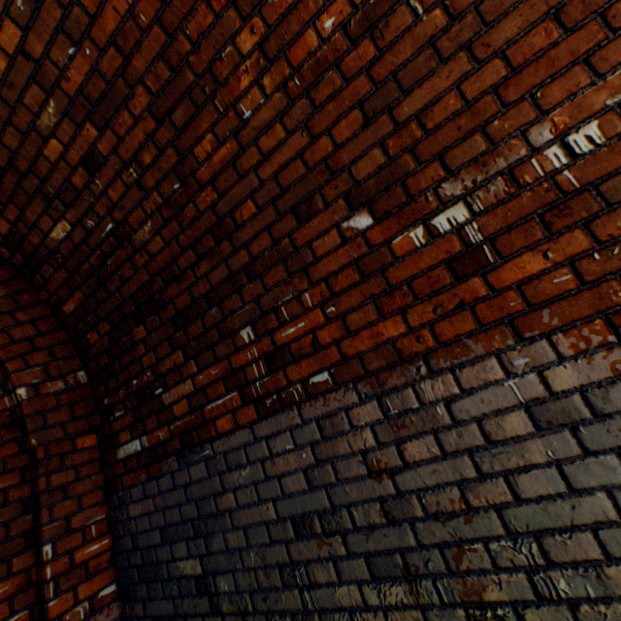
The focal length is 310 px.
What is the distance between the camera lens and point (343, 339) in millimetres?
1357

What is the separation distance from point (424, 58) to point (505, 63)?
28 centimetres

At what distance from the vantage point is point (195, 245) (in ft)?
5.69

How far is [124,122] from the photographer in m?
1.62

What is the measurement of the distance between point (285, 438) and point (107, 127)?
1857 mm

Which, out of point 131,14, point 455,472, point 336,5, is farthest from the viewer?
point 131,14

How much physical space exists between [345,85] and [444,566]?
1.88 m

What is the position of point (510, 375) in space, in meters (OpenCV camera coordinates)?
(0.68, 0.22, 1.05)

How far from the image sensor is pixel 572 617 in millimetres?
928

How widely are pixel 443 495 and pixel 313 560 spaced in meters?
0.68

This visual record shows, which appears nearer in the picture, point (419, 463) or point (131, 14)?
point (419, 463)

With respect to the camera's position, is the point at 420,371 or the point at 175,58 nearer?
the point at 420,371

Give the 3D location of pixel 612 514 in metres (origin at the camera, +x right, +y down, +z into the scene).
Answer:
(0.88, 0.59, 0.90)

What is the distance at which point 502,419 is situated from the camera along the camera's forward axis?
1054mm

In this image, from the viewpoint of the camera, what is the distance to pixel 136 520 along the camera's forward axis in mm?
2016

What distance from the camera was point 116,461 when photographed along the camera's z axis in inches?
85.0

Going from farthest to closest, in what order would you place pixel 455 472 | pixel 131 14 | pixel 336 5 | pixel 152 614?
pixel 152 614, pixel 131 14, pixel 336 5, pixel 455 472

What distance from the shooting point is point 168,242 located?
1.80m

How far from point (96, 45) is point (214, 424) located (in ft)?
6.43

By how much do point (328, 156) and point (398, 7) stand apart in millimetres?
556

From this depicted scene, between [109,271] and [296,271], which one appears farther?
[109,271]

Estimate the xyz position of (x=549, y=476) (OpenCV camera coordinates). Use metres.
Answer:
(0.76, 0.53, 0.98)

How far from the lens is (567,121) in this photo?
1.00 metres
